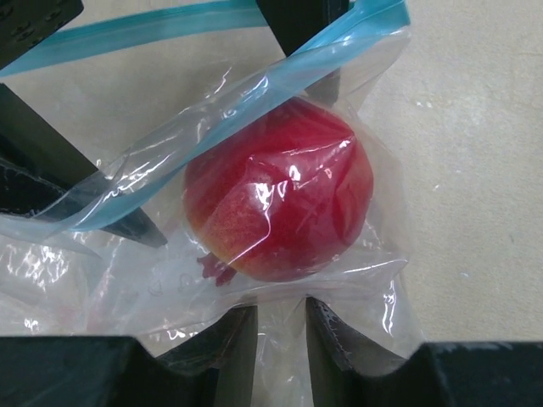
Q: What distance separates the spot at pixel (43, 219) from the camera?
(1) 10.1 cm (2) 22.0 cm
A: (1)
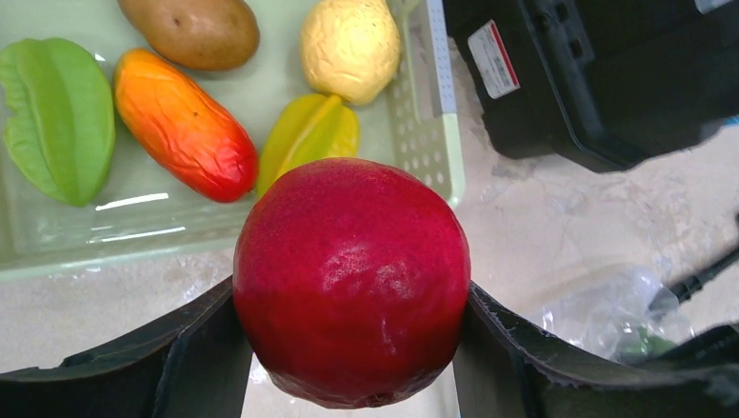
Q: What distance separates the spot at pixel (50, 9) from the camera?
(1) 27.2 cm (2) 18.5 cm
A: (1)
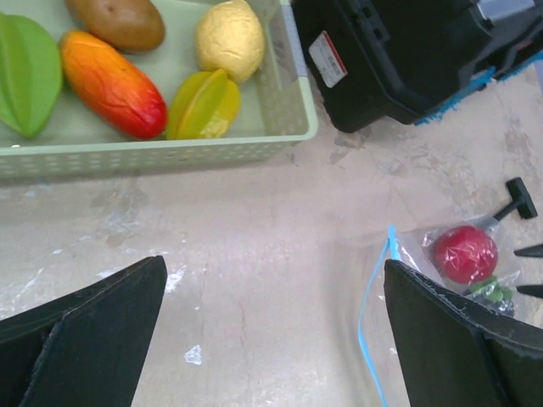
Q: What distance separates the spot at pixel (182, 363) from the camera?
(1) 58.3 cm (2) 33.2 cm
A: (2)
